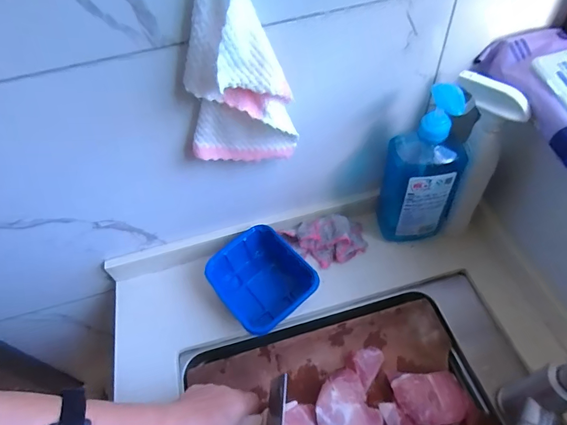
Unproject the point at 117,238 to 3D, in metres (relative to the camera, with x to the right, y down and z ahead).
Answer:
(-0.249, 0.040, 0.565)

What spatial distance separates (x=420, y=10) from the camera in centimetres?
41.6

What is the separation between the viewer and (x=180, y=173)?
51.1 cm

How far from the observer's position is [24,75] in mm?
361

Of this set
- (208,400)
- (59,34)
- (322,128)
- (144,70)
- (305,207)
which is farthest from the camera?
(305,207)

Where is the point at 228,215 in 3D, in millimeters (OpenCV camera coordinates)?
(-88, 5, 598)

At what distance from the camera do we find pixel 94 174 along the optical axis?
48.0 cm

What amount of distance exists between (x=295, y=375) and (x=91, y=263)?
1.165 feet

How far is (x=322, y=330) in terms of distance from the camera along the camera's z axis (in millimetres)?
559

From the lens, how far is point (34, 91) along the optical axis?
0.376 metres

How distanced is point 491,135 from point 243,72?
1.043ft

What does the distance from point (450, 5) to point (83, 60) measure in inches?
15.36

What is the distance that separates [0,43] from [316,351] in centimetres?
50.7

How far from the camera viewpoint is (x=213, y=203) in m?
0.563

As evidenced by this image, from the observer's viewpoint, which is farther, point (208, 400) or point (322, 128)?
point (322, 128)

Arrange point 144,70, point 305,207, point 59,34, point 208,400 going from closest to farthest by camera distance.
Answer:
1. point 59,34
2. point 144,70
3. point 208,400
4. point 305,207

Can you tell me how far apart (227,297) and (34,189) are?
0.288 metres

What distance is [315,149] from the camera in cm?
54.3

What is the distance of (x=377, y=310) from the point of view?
571 millimetres

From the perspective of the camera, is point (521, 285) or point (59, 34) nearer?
point (59, 34)

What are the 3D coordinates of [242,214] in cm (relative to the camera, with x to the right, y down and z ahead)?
(-6.6, 0.3, 60.7)

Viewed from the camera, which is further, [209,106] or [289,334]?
[289,334]

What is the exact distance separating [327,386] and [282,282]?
16.4 cm
